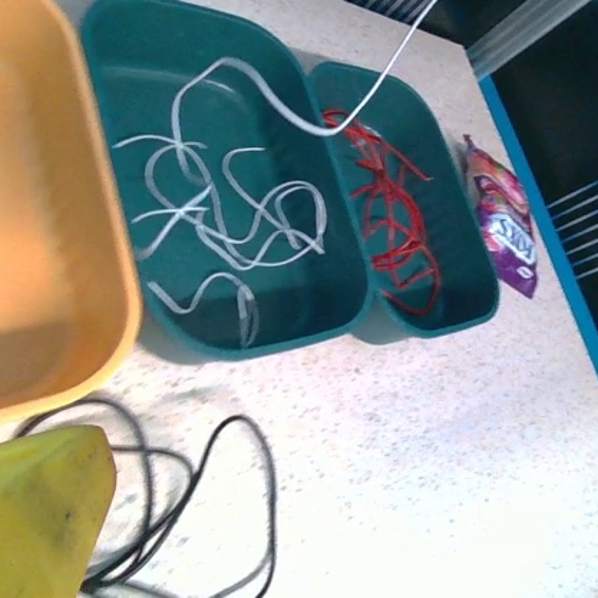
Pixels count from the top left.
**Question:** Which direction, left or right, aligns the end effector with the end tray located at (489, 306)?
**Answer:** right

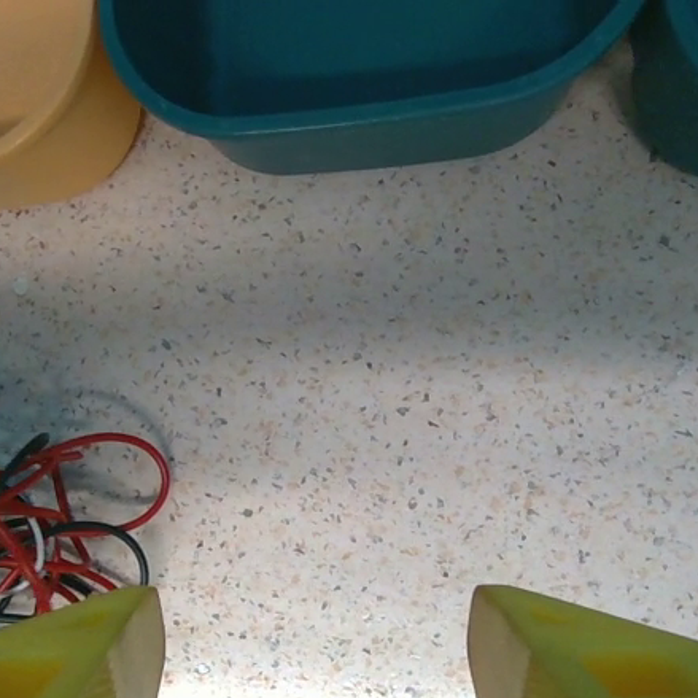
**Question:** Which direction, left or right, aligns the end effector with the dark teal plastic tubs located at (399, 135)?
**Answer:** right

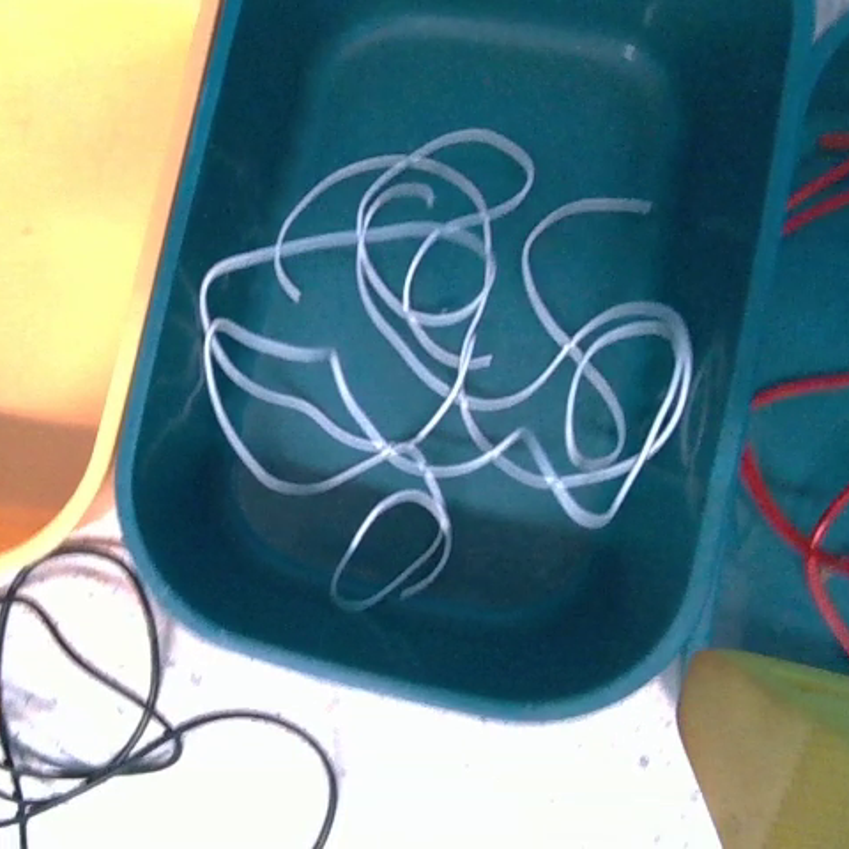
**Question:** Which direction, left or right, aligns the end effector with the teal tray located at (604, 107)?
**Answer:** right

